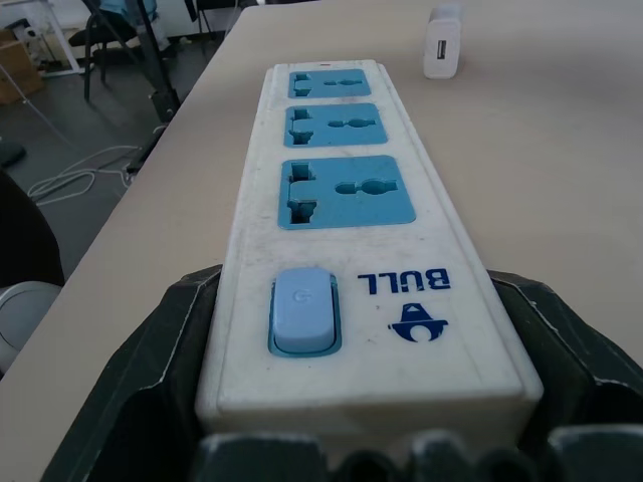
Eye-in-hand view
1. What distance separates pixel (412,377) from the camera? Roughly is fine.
0.06m.
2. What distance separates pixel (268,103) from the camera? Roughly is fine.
0.16m.
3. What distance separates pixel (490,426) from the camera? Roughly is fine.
0.06m.
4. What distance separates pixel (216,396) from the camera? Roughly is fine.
0.06m.
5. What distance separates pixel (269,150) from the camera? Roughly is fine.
0.12m.
